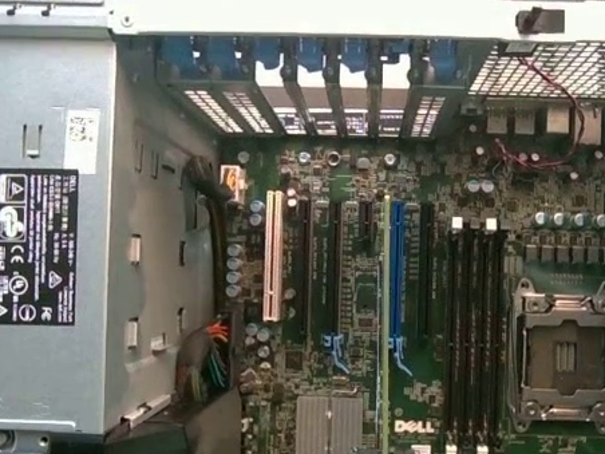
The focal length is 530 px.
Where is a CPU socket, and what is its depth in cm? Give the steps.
Location: (565, 336)
Endpoints: (565, 421), (569, 295)
Apparent size = √((569 − 565)² + (421 − 295)²) = 126 px
Actual size ≈ 8.4 cm
Distance from the camera = focal length × actual size / apparent size = 530 × 8.4 / 126 = 35.3 cm
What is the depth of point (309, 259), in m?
0.352
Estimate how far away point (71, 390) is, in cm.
21.4
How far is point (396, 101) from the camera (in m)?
0.279
